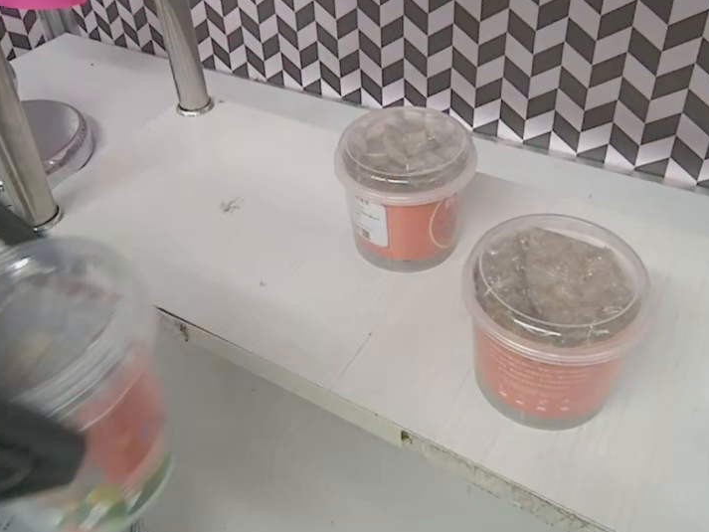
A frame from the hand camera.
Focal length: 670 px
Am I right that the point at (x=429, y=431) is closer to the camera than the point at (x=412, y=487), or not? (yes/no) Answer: Yes.
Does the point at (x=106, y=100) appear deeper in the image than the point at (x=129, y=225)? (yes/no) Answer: Yes.
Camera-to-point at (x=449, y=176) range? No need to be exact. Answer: In camera coordinates, the point at (x=449, y=176) has a depth of 37 cm.
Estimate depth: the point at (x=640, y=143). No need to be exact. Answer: Looking through the camera, the point at (x=640, y=143) is about 53 cm away.
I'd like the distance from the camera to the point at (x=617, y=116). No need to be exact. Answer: The point at (x=617, y=116) lies at roughly 53 cm from the camera.
